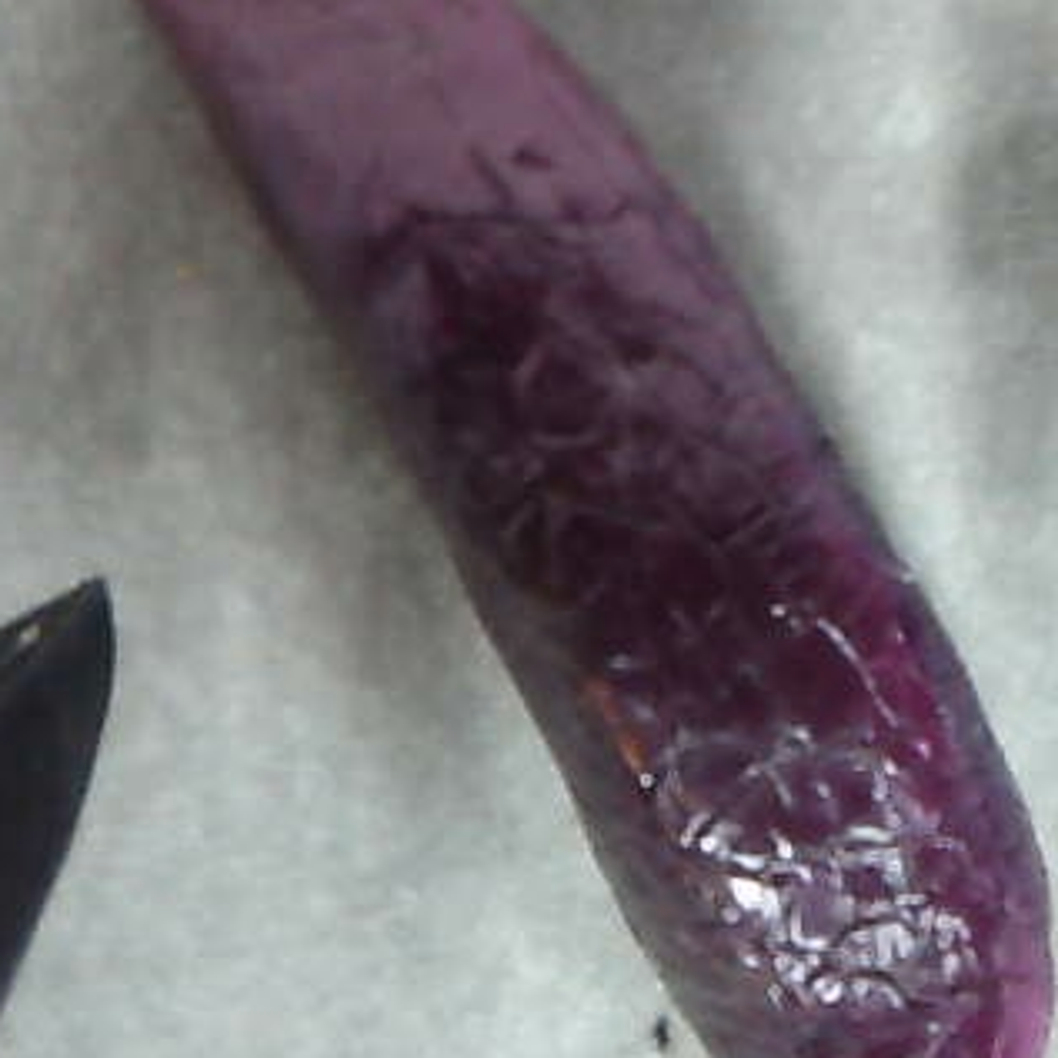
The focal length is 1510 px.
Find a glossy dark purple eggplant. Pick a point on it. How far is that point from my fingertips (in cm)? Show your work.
Where the fingertips would meet: pixel (627, 625), depth ≈ 13.3 cm
Glossy dark purple eggplant: pixel (755, 709), depth ≈ 13.6 cm
Forward = object depth - fingertip depth = 13.6 - 13.3 = 0.3 cm
Right of the fingertips ≈ 1.2 cm
Down from the fingertips ≈ 0.8 cm
Total distance = √(forward² + right² + down²) = √(0.3² + 1.2² + 0.8²) = 1.5 cm
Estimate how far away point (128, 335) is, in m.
0.159
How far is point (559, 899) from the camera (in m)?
0.167
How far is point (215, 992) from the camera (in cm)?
15.8
